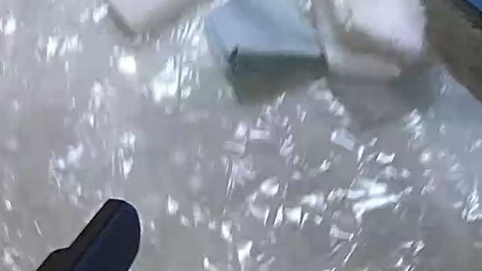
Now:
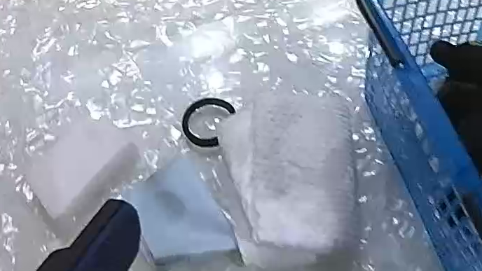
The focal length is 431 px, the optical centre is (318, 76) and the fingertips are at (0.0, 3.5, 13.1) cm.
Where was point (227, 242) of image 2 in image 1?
[313, 49]
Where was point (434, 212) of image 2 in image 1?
out of view
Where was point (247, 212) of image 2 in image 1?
[338, 15]
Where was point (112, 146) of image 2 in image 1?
out of view
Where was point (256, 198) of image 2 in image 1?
[348, 1]
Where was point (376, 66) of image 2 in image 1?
out of view
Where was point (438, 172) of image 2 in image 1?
out of view
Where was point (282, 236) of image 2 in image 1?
[376, 30]
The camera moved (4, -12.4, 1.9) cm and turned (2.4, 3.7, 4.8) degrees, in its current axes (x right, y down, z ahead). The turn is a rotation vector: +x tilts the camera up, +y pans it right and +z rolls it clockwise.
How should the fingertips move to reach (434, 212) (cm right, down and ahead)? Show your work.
Same point in image 1: out of view, so can't triangulate
Estimated depth ≈ 28.0 cm
Right of the camera ≈ 8.0 cm
Down from the camera ≈ 9.5 cm
From the fingertips = (right, down, depth) - fingertips = (8.0, 9.5, 28.0) - (0.0, 3.5, 13.1) = (8.0, 6.0, 14.9) cm
Is that point where the fingertips would close? no
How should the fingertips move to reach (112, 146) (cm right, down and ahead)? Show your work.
Same point in image 1: out of view, so can't triangulate
Estimated depth ≈ 31.8 cm
Right of the camera ≈ -16.7 cm
Down from the camera ≈ 5.7 cm
From the fingertips = (right, down, depth) - fingertips = (-16.7, 5.7, 31.8) - (0.0, 3.5, 13.1) = (-16.7, 2.2, 18.7) cm
Is that point where the fingertips would close? no
